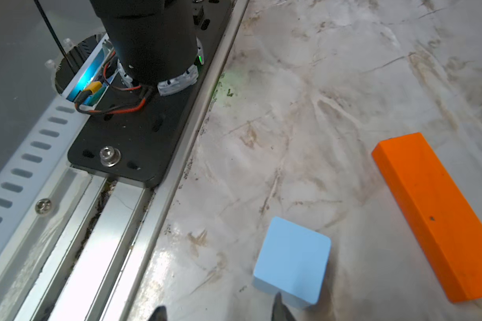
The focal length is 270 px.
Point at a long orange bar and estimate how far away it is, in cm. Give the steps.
Location: (442, 216)
Edges: (415, 236), (468, 203)
Apparent span = sqrt((468 - 415)^2 + (236 - 203)^2) = 62 px
Actual span: about 3.3 cm
Distance from the camera = focal length * actual span / apparent span = 270 * 3.3 / 62 = 14.4 cm
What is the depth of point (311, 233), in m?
0.13
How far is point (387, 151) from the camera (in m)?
0.17
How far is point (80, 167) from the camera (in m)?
0.18
